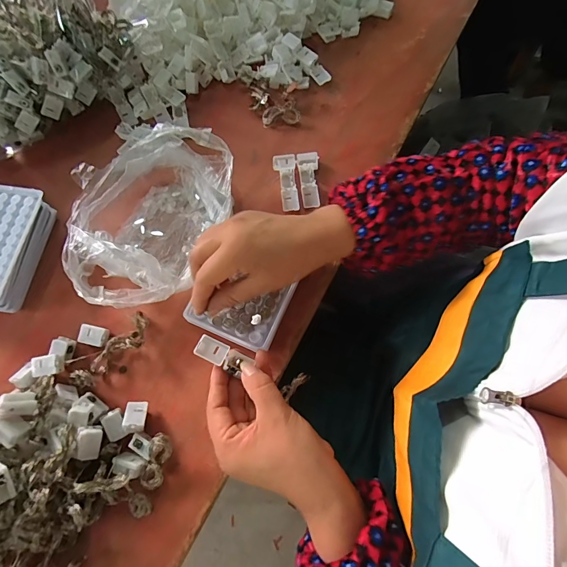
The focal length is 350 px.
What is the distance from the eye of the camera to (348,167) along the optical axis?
1.427 ft

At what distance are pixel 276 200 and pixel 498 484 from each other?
0.337 meters

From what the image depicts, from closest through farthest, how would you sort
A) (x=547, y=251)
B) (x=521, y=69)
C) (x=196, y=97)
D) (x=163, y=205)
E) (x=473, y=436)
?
(x=473, y=436) → (x=547, y=251) → (x=163, y=205) → (x=196, y=97) → (x=521, y=69)

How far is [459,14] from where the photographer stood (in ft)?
1.717

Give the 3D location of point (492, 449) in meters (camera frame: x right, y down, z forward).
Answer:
(0.138, 0.110, 0.232)

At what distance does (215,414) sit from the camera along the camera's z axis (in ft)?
0.950

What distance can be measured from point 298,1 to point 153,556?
2.160ft

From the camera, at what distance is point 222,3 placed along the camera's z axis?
487 mm

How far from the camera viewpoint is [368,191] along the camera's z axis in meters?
0.308

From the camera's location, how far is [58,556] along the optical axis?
311 millimetres

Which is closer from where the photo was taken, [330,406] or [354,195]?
[354,195]

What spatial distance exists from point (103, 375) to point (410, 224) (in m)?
0.338

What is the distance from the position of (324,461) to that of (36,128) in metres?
0.505

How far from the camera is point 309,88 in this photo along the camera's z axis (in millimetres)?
482

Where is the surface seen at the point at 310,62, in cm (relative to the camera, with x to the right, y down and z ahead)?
(3.7, -30.7, 48.7)

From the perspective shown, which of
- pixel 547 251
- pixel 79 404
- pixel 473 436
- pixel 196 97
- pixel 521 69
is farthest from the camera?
pixel 521 69

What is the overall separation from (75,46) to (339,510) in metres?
0.548

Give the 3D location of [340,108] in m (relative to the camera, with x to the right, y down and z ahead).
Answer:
(0.076, -0.235, 0.472)

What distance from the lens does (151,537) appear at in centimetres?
31.6

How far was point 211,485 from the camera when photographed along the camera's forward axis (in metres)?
0.325

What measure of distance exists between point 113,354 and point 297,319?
197mm

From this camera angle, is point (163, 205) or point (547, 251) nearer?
point (547, 251)
